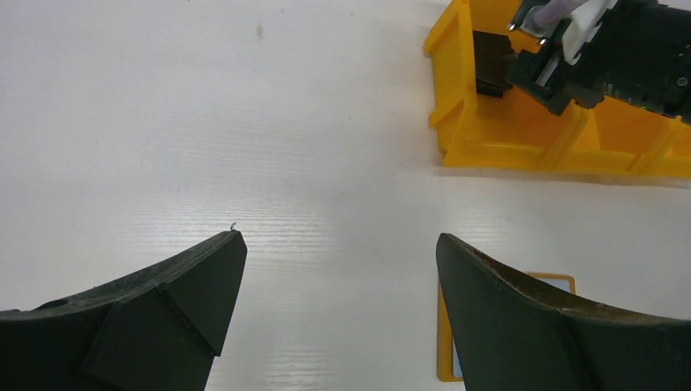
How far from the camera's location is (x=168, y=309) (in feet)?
0.290

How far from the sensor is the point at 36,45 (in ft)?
0.966

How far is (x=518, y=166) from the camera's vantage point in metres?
0.361

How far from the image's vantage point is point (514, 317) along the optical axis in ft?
0.250

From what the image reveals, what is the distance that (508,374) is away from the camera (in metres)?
0.080

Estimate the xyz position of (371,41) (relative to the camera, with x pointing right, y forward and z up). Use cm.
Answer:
(2.3, 37.6, 16.8)

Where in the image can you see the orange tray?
[489, 142]

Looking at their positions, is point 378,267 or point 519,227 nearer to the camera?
point 378,267

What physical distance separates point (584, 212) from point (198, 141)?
41.3 cm

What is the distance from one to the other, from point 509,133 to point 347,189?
19.9 centimetres

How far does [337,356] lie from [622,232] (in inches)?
13.90

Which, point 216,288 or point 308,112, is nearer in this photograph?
point 216,288

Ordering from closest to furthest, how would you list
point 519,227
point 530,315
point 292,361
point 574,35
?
point 530,315, point 574,35, point 292,361, point 519,227

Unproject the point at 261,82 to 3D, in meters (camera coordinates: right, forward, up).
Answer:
(-0.084, 0.336, 0.111)

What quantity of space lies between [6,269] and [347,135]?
0.943 ft

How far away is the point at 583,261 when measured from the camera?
0.382m

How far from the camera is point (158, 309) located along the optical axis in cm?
8.4

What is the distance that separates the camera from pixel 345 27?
372 millimetres
